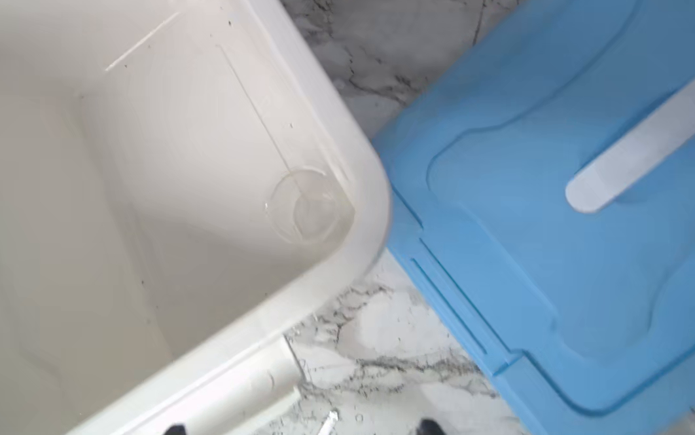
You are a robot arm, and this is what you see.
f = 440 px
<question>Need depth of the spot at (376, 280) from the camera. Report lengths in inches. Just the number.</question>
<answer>13.0</answer>
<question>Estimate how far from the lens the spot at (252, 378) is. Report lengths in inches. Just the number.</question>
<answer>7.4</answer>
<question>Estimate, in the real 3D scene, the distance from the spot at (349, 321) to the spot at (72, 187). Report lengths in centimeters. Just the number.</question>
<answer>24.8</answer>
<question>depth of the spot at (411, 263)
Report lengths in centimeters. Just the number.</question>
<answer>31.5</answer>
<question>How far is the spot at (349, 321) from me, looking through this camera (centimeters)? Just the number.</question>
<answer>33.0</answer>
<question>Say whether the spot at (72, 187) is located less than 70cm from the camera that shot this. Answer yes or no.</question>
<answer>yes</answer>
